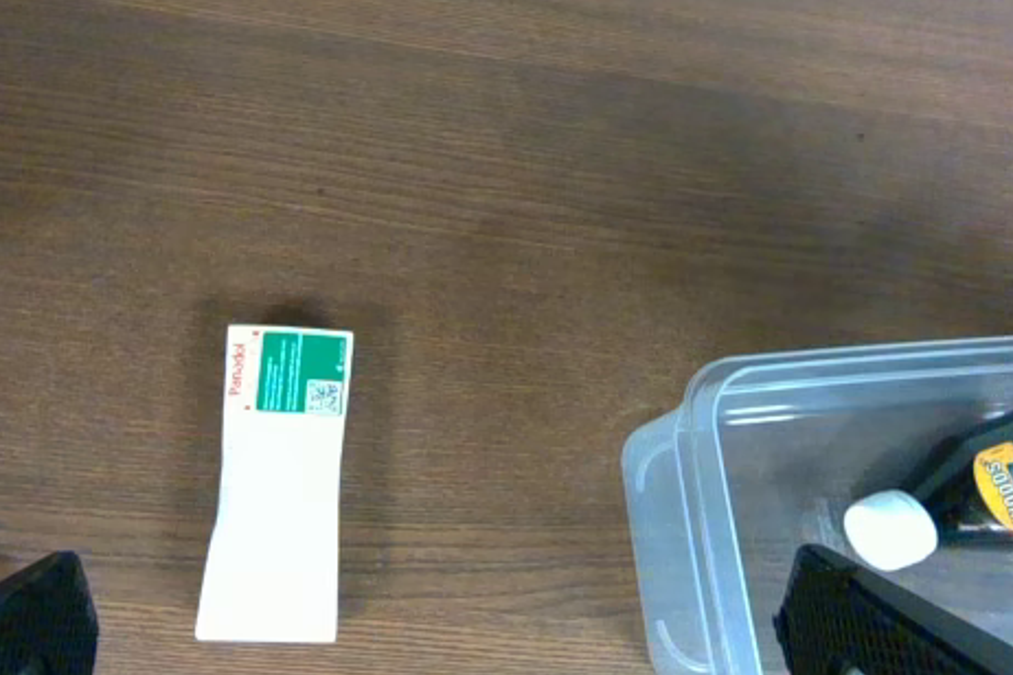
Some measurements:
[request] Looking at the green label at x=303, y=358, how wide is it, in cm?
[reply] 3.4cm or so.
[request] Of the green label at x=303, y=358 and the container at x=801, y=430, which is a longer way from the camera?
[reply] The container, I'd say.
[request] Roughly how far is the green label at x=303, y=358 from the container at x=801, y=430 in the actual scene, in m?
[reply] Just about 0.234m.
